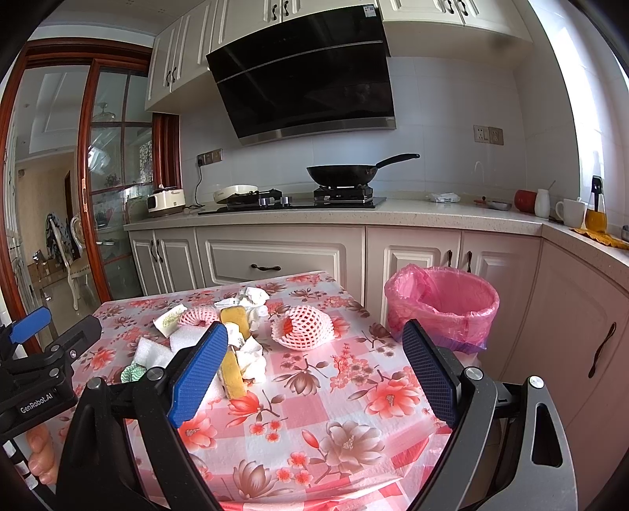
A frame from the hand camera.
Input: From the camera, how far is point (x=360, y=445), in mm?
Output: Looks like 229 millimetres.
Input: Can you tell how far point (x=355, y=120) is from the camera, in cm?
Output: The camera is 104.6 centimetres from point (x=355, y=120).
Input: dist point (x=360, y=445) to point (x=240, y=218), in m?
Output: Somewhere around 0.803 metres.
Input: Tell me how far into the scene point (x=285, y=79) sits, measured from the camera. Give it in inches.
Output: I'd say 37.3 inches.
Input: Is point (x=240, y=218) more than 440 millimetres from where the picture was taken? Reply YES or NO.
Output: YES
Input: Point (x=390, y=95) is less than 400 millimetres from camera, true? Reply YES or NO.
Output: NO
